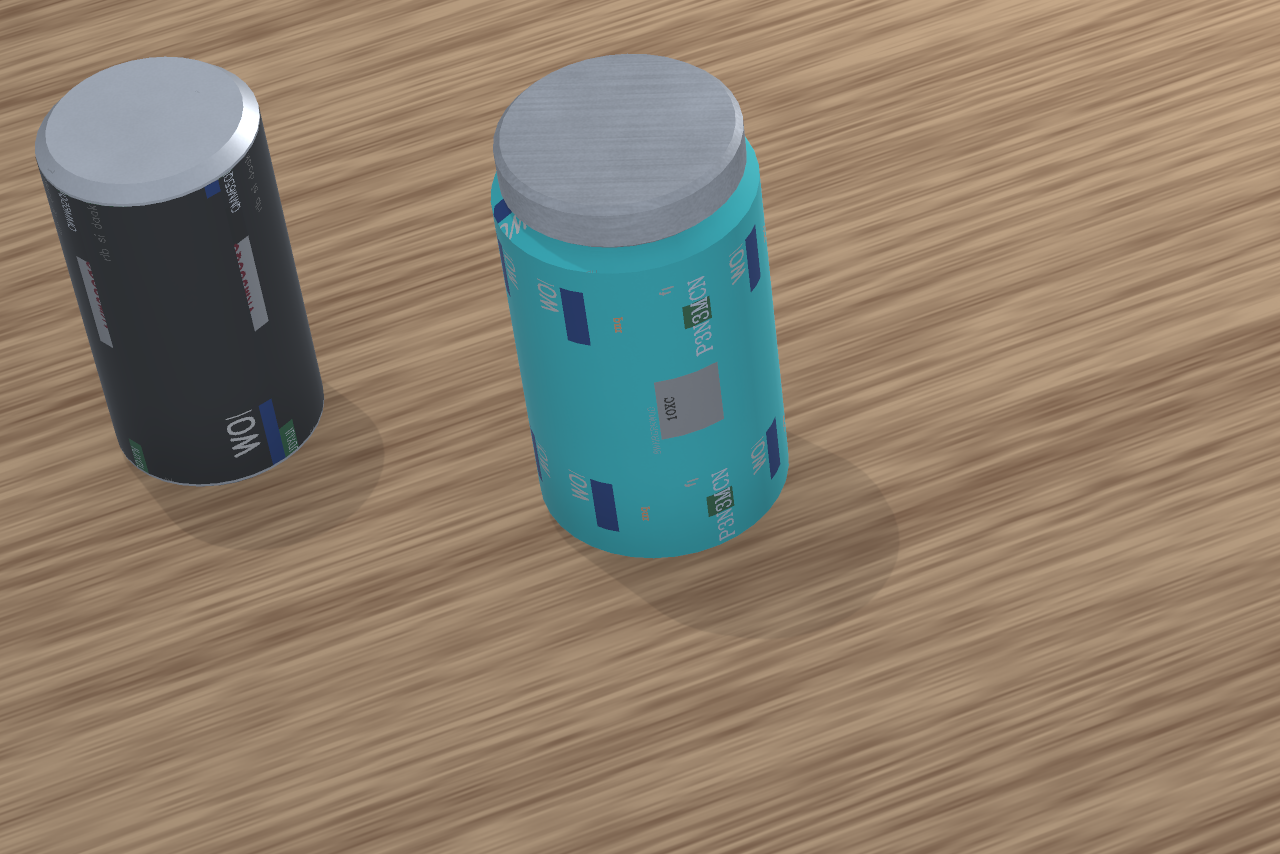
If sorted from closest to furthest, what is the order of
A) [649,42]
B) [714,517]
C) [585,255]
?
[585,255]
[714,517]
[649,42]

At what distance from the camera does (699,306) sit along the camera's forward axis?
0.960 m

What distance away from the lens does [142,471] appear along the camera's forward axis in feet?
3.543

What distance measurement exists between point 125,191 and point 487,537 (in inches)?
6.00

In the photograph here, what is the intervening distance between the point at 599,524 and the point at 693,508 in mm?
29

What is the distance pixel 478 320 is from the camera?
1.114 m

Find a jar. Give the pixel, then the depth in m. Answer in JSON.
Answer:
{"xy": [641, 304], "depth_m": 0.952}

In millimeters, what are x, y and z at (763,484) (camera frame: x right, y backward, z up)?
(36, -1023, -17)

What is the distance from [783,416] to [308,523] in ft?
0.489

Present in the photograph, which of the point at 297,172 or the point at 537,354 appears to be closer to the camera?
the point at 537,354

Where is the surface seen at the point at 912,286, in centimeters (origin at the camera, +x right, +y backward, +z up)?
(8.6, -110.5, 4.5)

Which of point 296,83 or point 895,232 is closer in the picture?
point 895,232

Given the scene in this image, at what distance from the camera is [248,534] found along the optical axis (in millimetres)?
1055

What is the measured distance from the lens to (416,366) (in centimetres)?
110.1

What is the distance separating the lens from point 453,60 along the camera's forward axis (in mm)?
1213

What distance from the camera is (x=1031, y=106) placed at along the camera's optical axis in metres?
1.163

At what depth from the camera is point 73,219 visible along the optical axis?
100.1 centimetres

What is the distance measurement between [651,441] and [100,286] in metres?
0.169
